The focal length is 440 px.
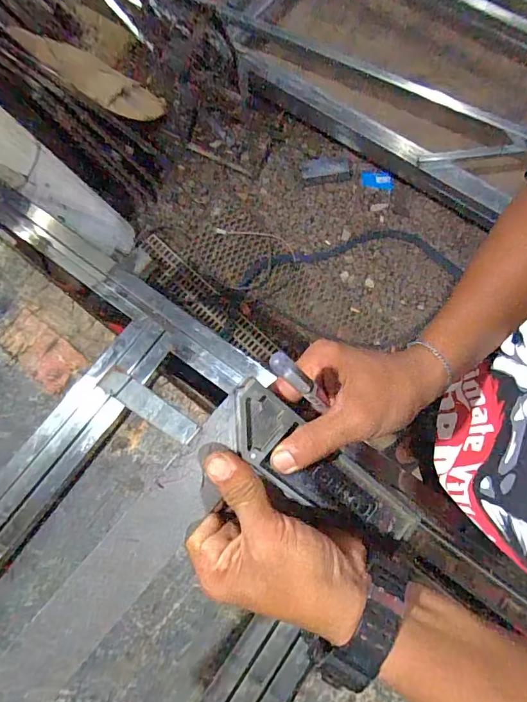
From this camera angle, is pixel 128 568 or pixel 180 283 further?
pixel 180 283

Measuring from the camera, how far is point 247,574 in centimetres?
26.6

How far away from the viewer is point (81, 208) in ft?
4.379

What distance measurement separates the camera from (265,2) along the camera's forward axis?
1.854m

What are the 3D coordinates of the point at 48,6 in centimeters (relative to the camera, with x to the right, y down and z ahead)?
(-79.9, -130.9, 170.4)

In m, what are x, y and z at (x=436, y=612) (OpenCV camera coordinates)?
(0.113, 0.167, 0.276)

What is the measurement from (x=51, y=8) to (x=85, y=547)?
198.8 cm

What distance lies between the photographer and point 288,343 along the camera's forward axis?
58.98 inches

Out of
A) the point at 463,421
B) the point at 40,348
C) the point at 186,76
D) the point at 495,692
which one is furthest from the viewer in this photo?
the point at 186,76

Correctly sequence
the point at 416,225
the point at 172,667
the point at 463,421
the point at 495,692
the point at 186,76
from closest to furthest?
the point at 495,692 → the point at 463,421 → the point at 172,667 → the point at 186,76 → the point at 416,225

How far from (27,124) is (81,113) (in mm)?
151

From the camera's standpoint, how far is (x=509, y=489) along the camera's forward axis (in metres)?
0.321

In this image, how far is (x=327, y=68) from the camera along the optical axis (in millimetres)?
1576

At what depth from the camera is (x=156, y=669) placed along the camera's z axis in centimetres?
58.8

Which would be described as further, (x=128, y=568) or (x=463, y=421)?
(x=463, y=421)

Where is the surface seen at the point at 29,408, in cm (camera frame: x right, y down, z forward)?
(-33.9, 8.2, 69.9)

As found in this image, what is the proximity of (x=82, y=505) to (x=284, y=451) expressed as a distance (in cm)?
47.6

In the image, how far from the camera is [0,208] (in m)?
0.784

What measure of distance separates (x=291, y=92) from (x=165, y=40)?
1.389ft

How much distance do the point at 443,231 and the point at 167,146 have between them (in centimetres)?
107.2

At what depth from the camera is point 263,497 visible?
0.893 ft

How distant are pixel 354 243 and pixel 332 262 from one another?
114 mm

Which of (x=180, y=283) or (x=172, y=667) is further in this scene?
(x=180, y=283)
